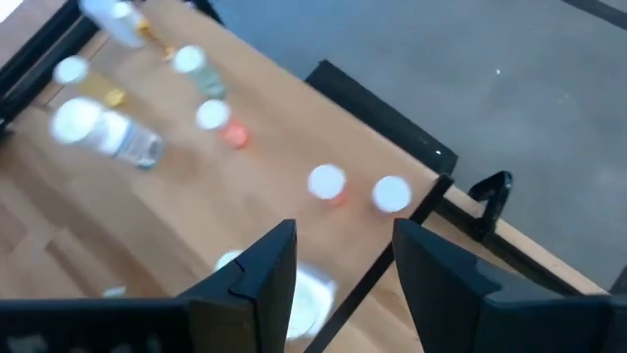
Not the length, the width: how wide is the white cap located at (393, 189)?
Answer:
Roughly 0.028 m
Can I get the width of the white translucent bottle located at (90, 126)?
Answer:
Roughly 0.038 m
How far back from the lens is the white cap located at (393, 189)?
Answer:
Roughly 0.236 m
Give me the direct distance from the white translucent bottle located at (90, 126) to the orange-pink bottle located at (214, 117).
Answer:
Roughly 0.098 m
